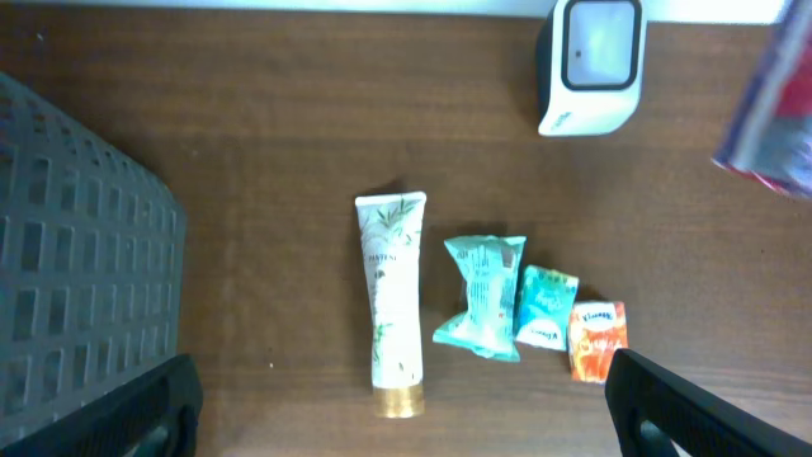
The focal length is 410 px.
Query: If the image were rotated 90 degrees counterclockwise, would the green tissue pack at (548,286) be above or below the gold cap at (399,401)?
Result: above
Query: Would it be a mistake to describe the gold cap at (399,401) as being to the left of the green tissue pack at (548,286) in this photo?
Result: no
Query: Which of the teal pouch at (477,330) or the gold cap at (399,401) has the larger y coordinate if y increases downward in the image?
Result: the gold cap
